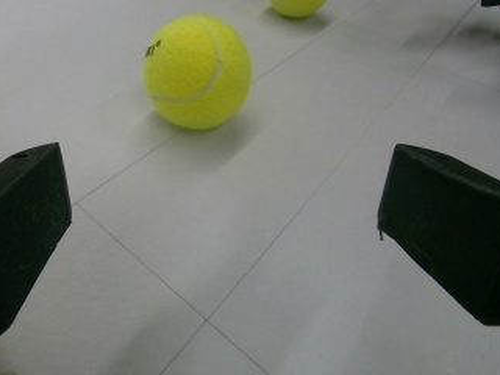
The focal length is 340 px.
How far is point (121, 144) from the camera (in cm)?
21.0
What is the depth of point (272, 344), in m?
0.136
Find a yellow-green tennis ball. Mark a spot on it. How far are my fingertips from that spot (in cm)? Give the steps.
Where the fingertips would meet: pixel (217, 172), depth ≈ 10.8 cm
Yellow-green tennis ball: pixel (197, 61), depth ≈ 17.9 cm
Forward = object depth - fingertip depth = 17.9 - 10.8 = 7.1 cm
Right of the fingertips ≈ -0.7 cm
Down from the fingertips ≈ -6.2 cm
Total distance = √(forward² + right² + down²) = √(7.1² + (-0.7)² + (-6.2)²) = 9.5 cm
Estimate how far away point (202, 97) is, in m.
0.186
